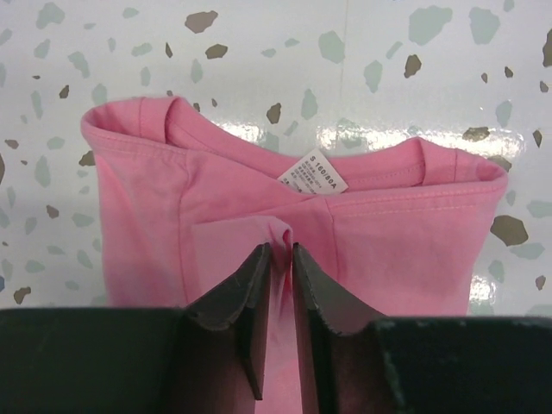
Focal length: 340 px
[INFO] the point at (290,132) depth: 8.1 in
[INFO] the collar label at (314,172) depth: 7.9 in
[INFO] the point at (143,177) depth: 7.8 in
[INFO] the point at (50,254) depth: 9.8 in
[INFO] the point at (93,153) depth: 8.6 in
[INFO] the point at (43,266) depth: 9.9 in
